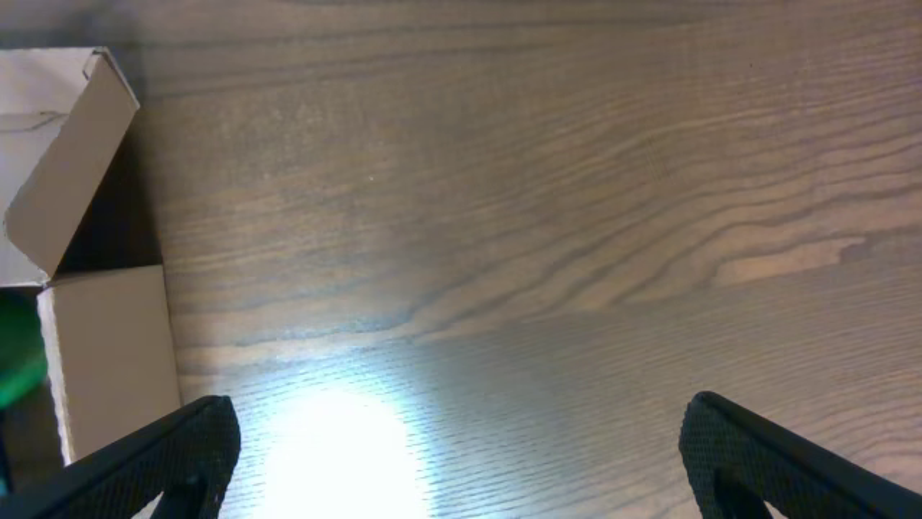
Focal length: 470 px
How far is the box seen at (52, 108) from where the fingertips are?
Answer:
36.6 centimetres from the fingertips.
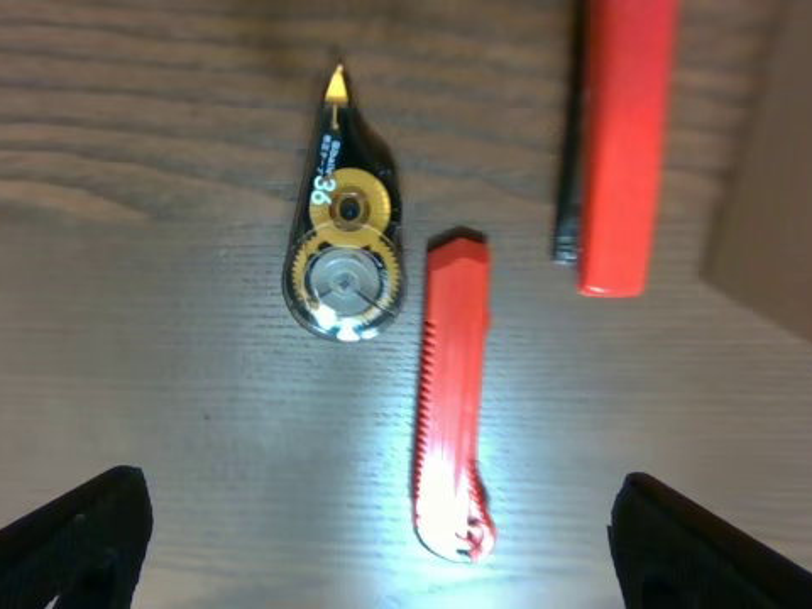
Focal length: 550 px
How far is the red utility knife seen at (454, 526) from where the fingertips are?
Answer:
16.6 centimetres from the fingertips.
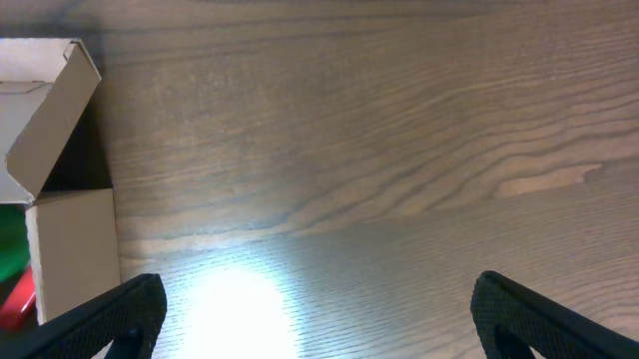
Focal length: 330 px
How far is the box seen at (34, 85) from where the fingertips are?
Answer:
35.9 centimetres from the fingertips.
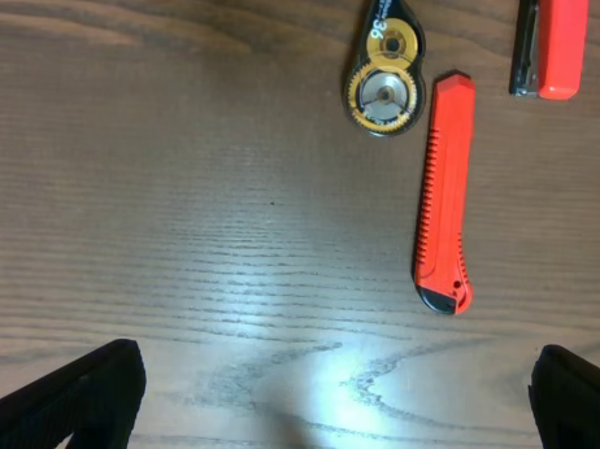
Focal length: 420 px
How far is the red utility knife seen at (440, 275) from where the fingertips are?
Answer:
18.3 centimetres from the fingertips.
